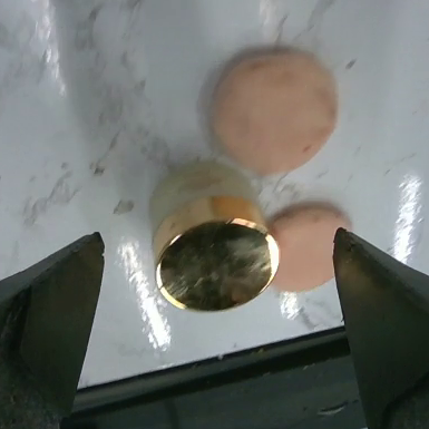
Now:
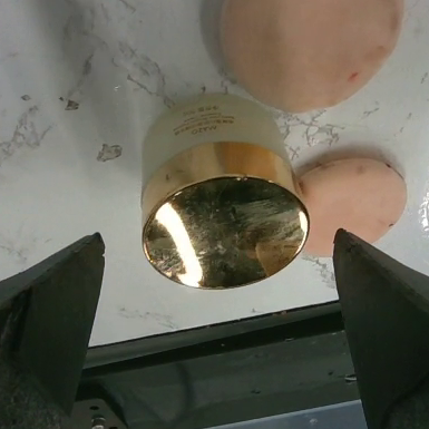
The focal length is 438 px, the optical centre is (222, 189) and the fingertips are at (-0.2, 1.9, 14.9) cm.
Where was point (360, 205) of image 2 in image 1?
[318, 245]
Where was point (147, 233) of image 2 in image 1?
[160, 263]
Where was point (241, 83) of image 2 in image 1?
[225, 155]
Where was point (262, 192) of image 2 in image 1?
[245, 230]
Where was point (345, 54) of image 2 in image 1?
[300, 133]
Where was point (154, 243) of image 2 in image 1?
[165, 272]
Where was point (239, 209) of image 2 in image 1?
[228, 244]
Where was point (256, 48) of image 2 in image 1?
[237, 131]
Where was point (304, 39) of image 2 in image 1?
[271, 124]
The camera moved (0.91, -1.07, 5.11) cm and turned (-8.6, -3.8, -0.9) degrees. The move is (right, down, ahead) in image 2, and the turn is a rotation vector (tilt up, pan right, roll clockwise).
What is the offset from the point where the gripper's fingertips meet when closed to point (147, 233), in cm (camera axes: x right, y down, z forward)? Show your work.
Same point in image 1: (160, 263)
Lens distortion: small
With the camera's turn undone = (160, 263) rotated by (8.6, 3.8, 0.9) degrees = (189, 196)
Shift in x = 189 - 147 = 42 px
Pixels from centre = 189 - 222 = -33 px
Depth = (focal length * move right - pixels from centre * move ahead) / shift = (438 * 0.91 - (-33) * 5.11) / 42 = (398.58 - (-168.63)) / 42 = 567.21 / 42 = 13.5 cm
Right of the camera = (x - centre x) * depth / focal length = (147 - 222) * 13.5 / 438 = -2.3 cm
Down from the camera = (y - centre y) * depth / focal length = (233 - 189) * 13.5 / 438 = 1.4 cm
Offset = (right, down, depth) - fingertips = (-2.3, 1.4, 13.5) - (-0.2, 1.9, 14.9) = (-2.1, -0.5, -1.4) cm
Between the fingers? maybe
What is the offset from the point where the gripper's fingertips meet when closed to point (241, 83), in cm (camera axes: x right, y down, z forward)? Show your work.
Same point in image 1: (225, 155)
Lens distortion: small
With the camera's turn undone = (225, 155) rotated by (8.6, 3.8, 0.9) degrees = (256, 88)
Shift in x = 256 - 241 = 15 px
Pixels from centre = 256 - 222 = 34 px
Depth = (focal length * move right - pixels from centre * move ahead) / shift = (438 * 0.91 - 34 * 5.11) / 15 = (398.58 - 173.74) / 15 = 224.84 / 15 = 15.0 cm
Right of the camera = (x - centre x) * depth / focal length = (241 - 222) * 15.0 / 438 = 0.7 cm
Down from the camera = (y - centre y) * depth / focal length = (83 - 189) * 15.0 / 438 = -3.6 cm
Offset = (right, down, depth) - fingertips = (0.7, -3.6, 15.0) - (-0.2, 1.9, 14.9) = (0.9, -5.5, 0.1) cm
Between the fingers? no
